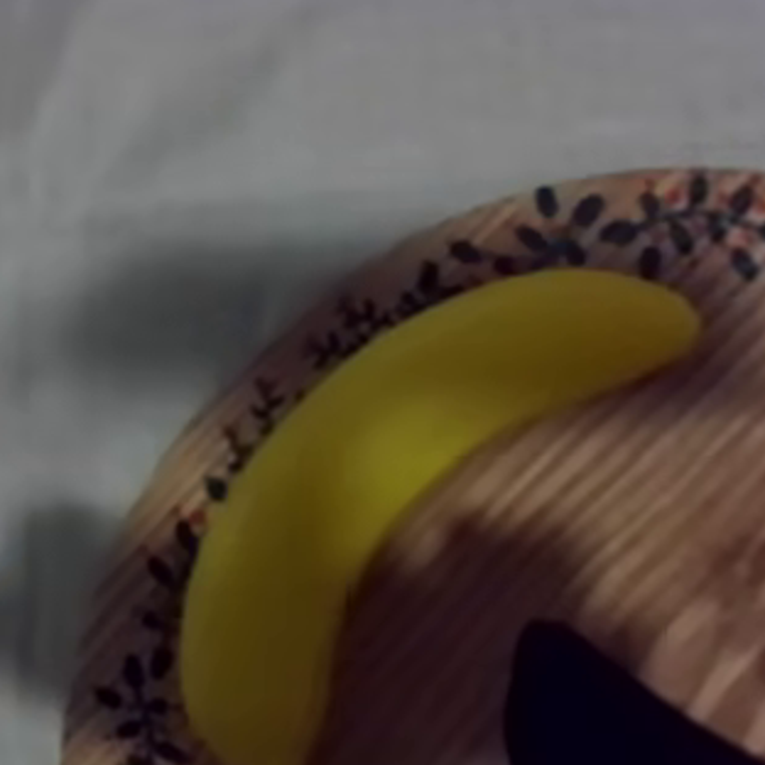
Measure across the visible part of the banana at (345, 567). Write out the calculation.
True size ≈ 12.9 cm
Edge pixels: (209, 748), (572, 267)
Size in pixels = √((572 - 209)² + (748 - 267)²) = 603 px
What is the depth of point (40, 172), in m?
0.26
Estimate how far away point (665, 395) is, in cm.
20.4
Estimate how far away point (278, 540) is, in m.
0.19
